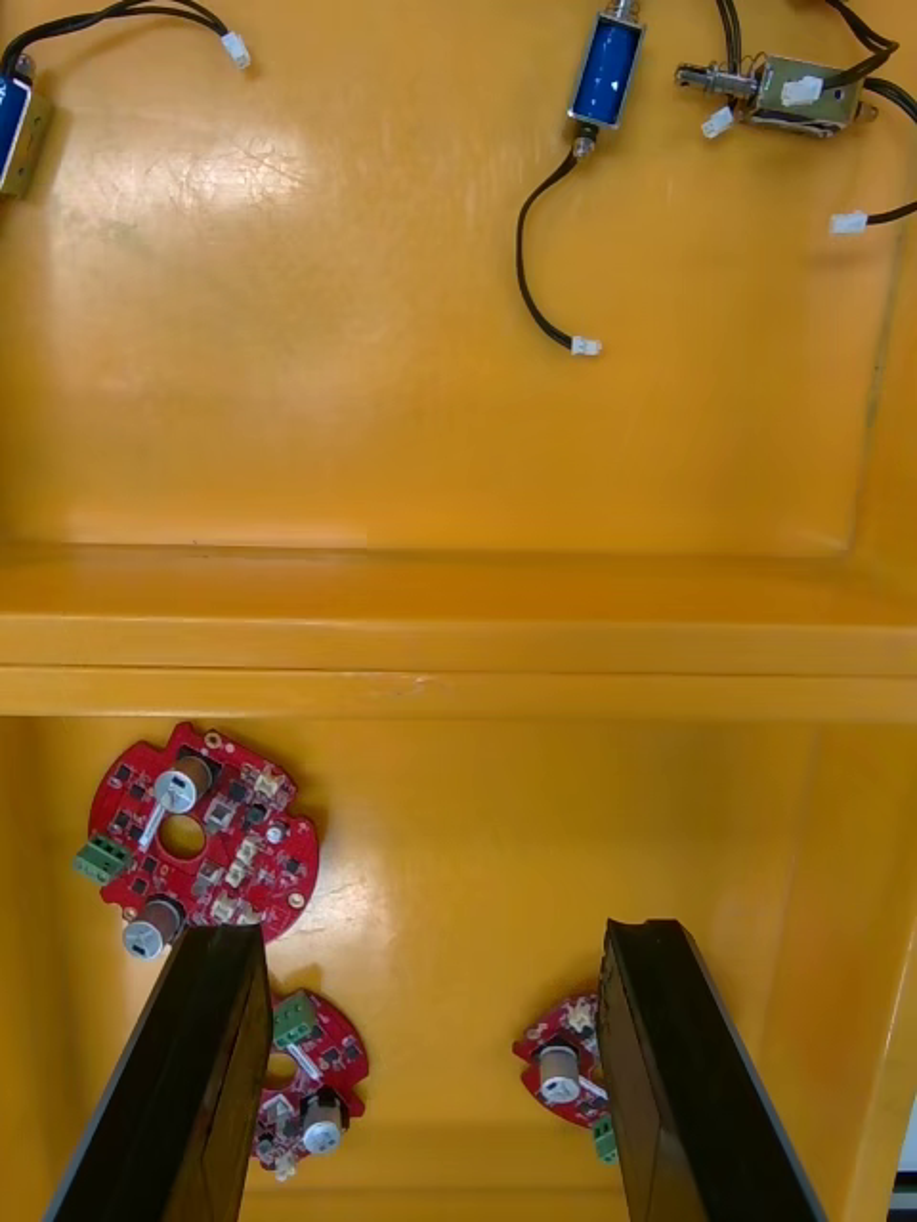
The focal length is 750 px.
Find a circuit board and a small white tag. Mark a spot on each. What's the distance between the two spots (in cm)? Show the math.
Circuit board: at (253, 854), depth ≈ 28.0 cm
Small white tag: at (721, 121), depth ≈ 22.0 cm
Gap across the image ≈ 28.3 cm
Depth gap = 28.0 − 22.0 = 6.0 cm
Total distance = √(gap across the image² + depth gap²) = √(28.3² + 6.0²) = 28.9 cm
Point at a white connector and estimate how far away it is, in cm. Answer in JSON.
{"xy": [234, 44], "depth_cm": 21.3}
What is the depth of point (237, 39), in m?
0.21
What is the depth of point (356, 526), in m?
0.26
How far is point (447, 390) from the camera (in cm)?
25.0
